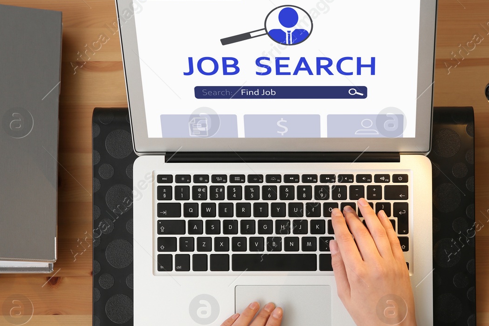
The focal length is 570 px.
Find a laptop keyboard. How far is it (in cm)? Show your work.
Location: (264, 219)
Endpoints: (157, 230), (408, 203)
Apparent size = √((408 - 157)² + (230 - 203)²) = 252 px
True size ≈ 27.8 cm
Depth = focal length × true size / apparent size = 570 × 27.8 / 252 = 62.9 cm
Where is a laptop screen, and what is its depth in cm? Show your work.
Location: (279, 61)
Endpoints: (140, 60), (416, 61)
Apparent size = √((416 - 140)² + (61 - 60)²) = 276 px
True size ≈ 28.7 cm
Depth = focal length × true size / apparent size = 570 × 28.7 / 276 = 59.3 cm
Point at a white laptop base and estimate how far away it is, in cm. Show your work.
Location: (294, 292)
Endpoints: (135, 292), (431, 262)
Apparent size = √((431 - 135)² + (292 - 262)²) = 298 px
True size ≈ 32.4 cm
Depth = focal length × true size / apparent size = 570 × 32.4 / 298 = 62.0 cm
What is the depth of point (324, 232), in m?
0.626
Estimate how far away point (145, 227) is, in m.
0.628
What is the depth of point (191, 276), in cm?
62.2
